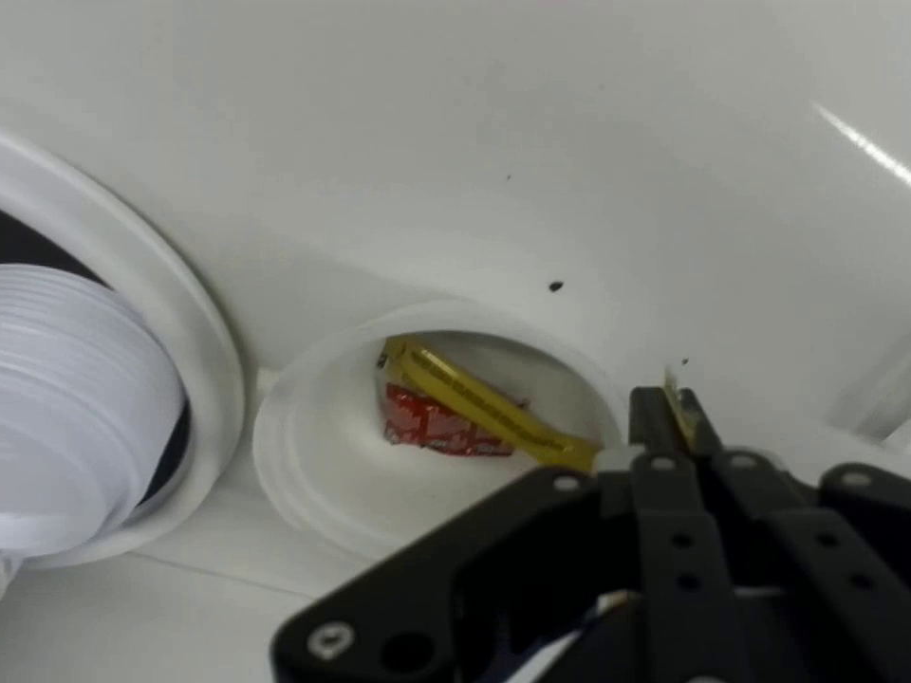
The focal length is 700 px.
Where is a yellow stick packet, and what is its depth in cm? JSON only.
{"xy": [480, 403], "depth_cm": 30.2}
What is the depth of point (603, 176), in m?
0.271
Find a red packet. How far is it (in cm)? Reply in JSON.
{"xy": [433, 423], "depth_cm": 32.5}
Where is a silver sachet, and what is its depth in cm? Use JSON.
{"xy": [681, 409], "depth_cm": 15.3}
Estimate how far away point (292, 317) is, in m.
0.301
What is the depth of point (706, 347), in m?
0.326
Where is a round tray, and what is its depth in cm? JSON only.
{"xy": [204, 352], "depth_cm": 27.7}
